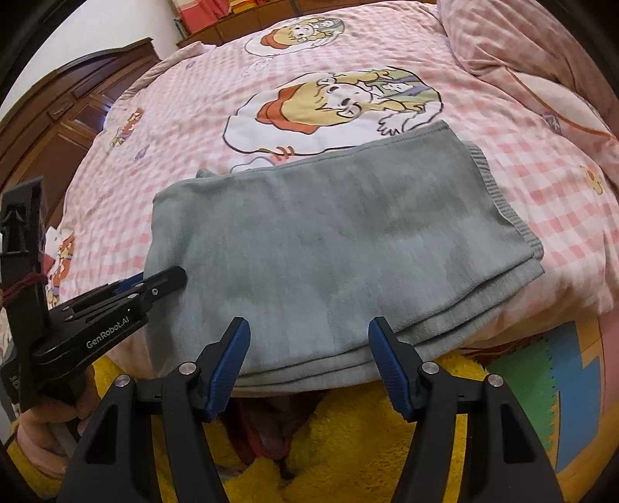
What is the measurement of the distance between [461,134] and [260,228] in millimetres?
226

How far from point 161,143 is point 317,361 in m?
0.53

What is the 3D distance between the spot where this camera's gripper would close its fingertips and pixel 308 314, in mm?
24

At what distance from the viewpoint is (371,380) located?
12.2cm

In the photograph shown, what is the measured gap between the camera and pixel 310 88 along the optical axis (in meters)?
0.32

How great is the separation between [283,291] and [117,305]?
0.11 meters

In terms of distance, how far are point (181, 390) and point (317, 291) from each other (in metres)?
0.11

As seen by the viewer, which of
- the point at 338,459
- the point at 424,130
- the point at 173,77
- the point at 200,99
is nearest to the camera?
the point at 338,459

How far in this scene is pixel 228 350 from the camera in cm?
8.9

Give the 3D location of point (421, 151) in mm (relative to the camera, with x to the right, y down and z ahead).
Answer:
(84, -82, 152)

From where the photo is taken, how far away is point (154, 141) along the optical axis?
0.43 metres

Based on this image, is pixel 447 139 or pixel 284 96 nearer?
pixel 447 139

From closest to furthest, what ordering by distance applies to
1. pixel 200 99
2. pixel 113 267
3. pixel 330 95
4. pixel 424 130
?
pixel 424 130, pixel 113 267, pixel 330 95, pixel 200 99

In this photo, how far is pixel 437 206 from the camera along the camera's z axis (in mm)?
142

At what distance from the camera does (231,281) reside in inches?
6.95

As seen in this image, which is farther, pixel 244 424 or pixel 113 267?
pixel 244 424

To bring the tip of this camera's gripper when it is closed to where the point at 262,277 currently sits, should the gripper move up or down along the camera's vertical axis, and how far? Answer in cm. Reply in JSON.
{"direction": "up", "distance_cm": 2.4}

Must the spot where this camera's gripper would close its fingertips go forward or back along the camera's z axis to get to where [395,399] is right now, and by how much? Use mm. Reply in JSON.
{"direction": "back", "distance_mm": 56}

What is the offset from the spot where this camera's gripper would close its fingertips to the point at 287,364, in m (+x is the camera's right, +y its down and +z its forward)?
(-0.016, 0.031, 0.016)

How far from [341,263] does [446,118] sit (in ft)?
0.73

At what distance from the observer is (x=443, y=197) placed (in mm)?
140

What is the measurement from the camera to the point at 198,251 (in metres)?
0.19

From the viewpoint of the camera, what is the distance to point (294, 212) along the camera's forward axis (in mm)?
186

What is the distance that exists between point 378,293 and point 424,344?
0.141ft

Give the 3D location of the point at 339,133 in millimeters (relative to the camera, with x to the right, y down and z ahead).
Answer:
(32, -141, 238)

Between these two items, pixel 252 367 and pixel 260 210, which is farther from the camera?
pixel 260 210

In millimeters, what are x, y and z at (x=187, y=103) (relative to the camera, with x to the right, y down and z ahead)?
(-344, -441, 498)
